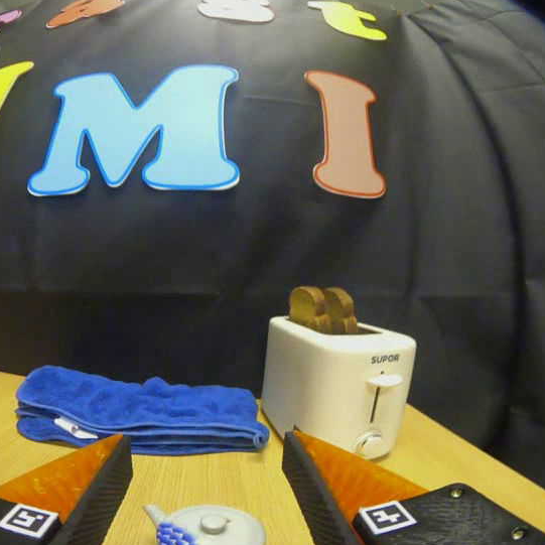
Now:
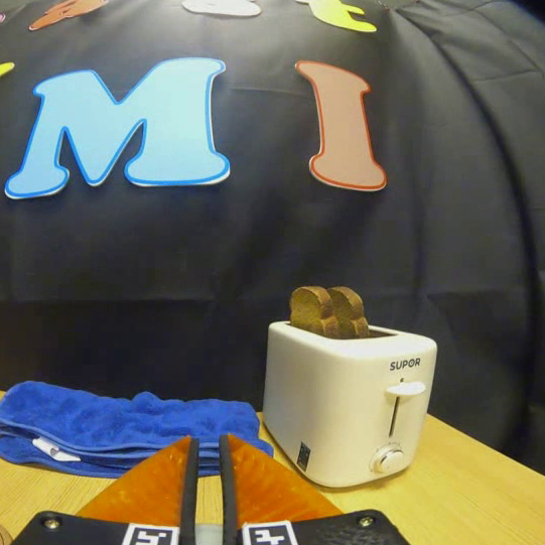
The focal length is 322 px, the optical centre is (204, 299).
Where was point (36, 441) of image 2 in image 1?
[58, 420]
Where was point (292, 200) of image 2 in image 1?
[296, 206]
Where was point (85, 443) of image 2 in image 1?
[102, 422]
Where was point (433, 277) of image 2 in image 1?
[425, 281]
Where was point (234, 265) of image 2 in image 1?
[239, 264]
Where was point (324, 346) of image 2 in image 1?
[318, 340]
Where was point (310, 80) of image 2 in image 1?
[318, 89]
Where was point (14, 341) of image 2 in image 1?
[32, 329]
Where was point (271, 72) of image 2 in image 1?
[282, 81]
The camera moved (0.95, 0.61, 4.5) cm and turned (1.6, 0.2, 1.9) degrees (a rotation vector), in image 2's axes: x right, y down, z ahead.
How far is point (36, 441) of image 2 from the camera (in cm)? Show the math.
Same point in image 1: (58, 420)
Lens distortion: too large to triangulate
Depth ~ 28.7 cm
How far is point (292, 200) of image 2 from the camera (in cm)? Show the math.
Same point in image 1: (296, 206)
Lens distortion: too large to triangulate
Depth ~ 46.7 cm
